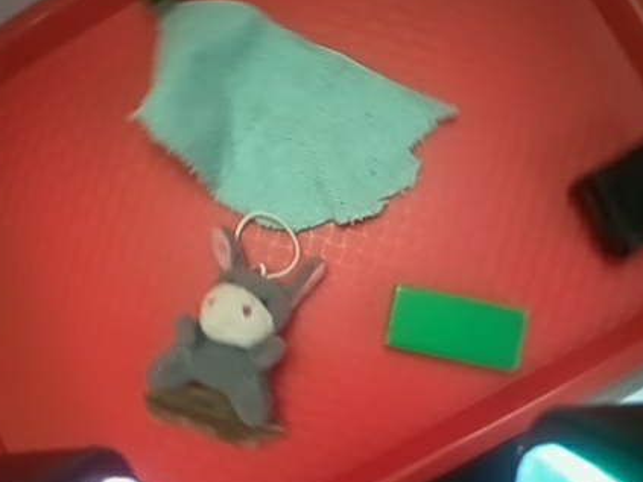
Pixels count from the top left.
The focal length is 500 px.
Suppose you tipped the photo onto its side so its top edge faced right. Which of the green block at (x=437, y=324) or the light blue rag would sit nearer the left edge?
the green block
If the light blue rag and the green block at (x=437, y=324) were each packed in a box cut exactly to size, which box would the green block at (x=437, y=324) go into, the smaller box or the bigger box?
the smaller box
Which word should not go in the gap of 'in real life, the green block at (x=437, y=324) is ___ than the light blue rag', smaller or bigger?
bigger
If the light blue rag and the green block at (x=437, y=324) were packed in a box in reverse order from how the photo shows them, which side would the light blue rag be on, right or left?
right
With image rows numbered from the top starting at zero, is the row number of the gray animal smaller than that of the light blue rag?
no
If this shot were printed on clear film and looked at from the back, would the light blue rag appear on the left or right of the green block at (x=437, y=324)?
right
